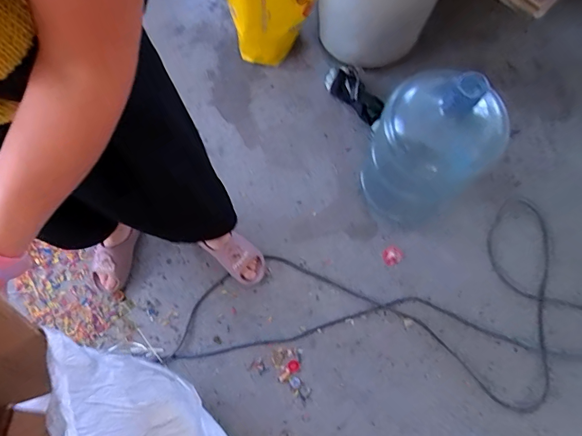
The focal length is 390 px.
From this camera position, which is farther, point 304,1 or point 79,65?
point 304,1

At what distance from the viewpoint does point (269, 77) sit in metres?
1.316

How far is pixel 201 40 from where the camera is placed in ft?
4.491

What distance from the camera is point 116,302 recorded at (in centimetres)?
109.8

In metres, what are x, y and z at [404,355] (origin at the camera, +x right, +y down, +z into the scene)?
(0.304, 0.371, 1.041)

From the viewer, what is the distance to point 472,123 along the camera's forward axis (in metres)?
0.902

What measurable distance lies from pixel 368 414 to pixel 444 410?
194mm

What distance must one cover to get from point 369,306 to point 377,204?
289 millimetres

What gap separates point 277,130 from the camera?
1.271 m

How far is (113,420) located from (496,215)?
3.623ft

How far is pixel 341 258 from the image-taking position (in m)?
1.129

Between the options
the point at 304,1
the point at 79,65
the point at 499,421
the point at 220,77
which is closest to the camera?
the point at 79,65

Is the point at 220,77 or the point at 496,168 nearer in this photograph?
the point at 496,168

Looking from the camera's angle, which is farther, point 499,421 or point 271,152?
point 271,152

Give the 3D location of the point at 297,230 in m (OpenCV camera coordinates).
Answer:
(0.018, 0.040, 1.165)

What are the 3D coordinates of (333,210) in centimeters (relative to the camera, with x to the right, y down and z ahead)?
(12.6, -2.1, 117.8)

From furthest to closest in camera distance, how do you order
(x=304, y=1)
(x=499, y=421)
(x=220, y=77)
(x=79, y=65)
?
(x=220, y=77)
(x=304, y=1)
(x=499, y=421)
(x=79, y=65)

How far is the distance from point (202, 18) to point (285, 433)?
132.8 centimetres

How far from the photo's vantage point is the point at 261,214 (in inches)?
46.75

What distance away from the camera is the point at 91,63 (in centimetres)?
28.9

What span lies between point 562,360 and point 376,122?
811mm

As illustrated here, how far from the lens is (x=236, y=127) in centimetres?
127.1

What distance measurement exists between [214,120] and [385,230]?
63.3cm
